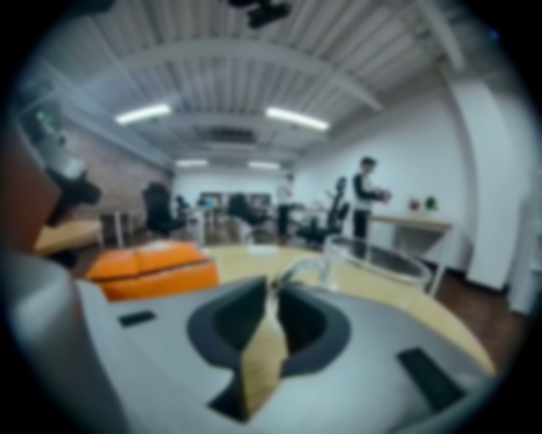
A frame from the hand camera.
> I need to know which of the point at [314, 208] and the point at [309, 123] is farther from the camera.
The point at [314, 208].
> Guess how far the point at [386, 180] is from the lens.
181 cm.
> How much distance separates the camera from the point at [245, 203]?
274 cm.
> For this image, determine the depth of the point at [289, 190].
316 cm.
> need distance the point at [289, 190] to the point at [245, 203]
116 cm.
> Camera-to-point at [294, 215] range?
551 cm.
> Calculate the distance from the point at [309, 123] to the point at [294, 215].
390 cm.
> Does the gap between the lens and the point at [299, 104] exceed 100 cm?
Yes.
